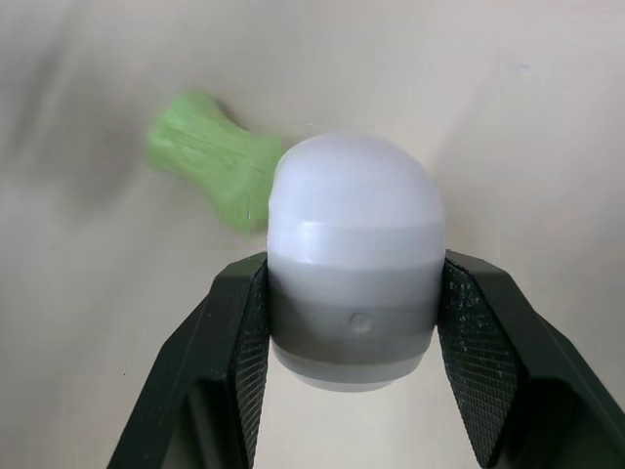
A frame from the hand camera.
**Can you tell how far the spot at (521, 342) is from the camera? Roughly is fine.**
6 cm

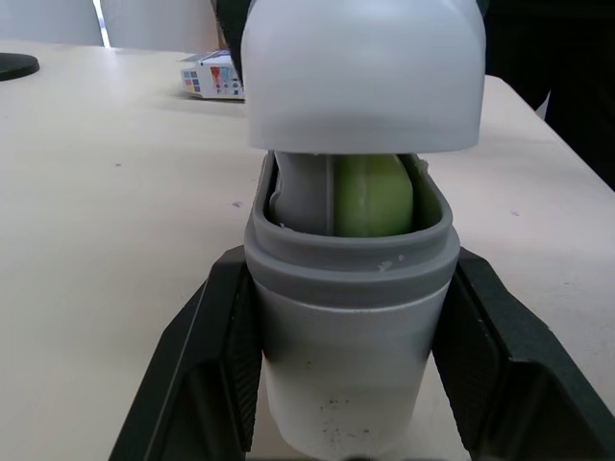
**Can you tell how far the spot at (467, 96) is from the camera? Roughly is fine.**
6 cm

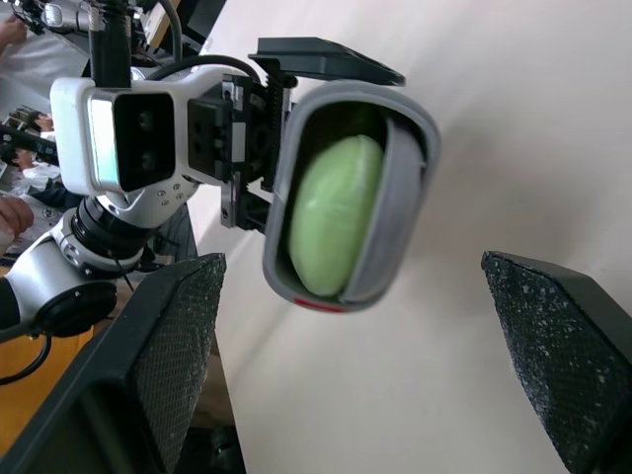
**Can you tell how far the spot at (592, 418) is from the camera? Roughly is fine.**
6 cm

